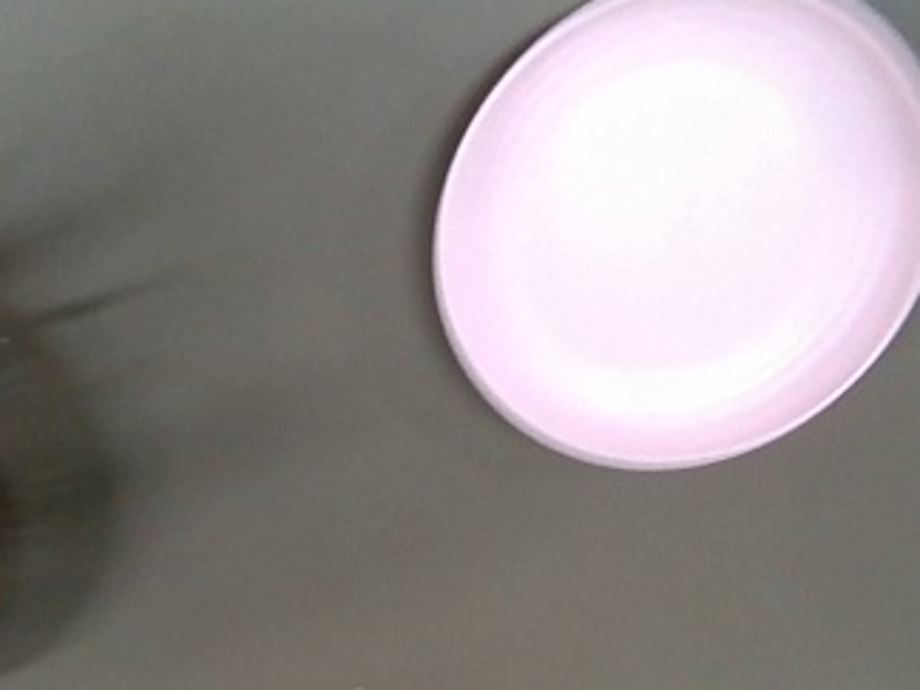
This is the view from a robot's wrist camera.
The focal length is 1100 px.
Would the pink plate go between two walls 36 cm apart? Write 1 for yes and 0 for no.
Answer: 1
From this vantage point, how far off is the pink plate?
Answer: about 44.1 cm
